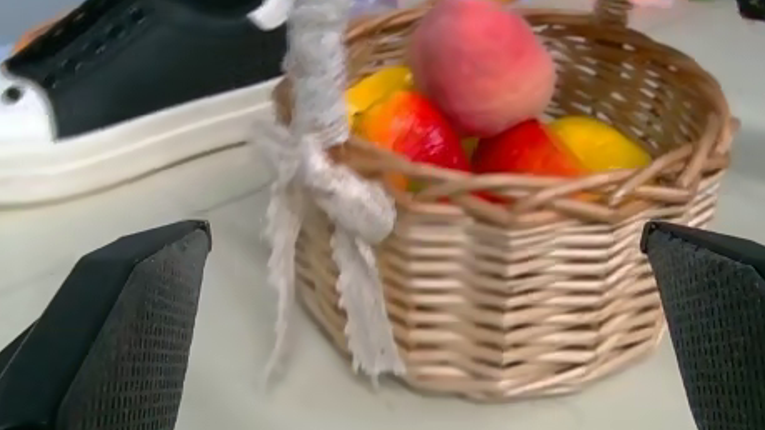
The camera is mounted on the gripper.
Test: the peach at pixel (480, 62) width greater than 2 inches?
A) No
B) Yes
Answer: B
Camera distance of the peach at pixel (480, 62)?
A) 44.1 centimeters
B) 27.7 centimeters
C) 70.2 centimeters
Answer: B
